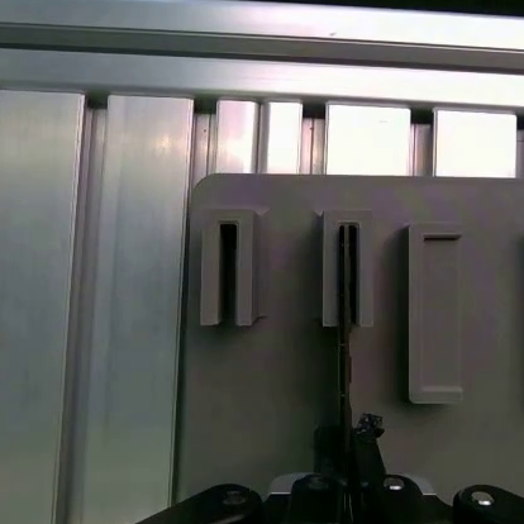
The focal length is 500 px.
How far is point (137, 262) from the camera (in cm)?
17.6
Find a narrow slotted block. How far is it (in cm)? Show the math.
Pixel: (434, 244)
Endpoints: (434, 223), (434, 403)
Size in the image = 403 - 223 = 180 px
True size: about 5.8 cm
Distance = focal length * true size / size in the image = 500 * 5.8 / 180 = 16.1 cm
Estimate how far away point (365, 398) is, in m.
0.171
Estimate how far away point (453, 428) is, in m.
0.172
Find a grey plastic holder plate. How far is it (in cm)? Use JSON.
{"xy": [505, 308], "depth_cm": 17.4}
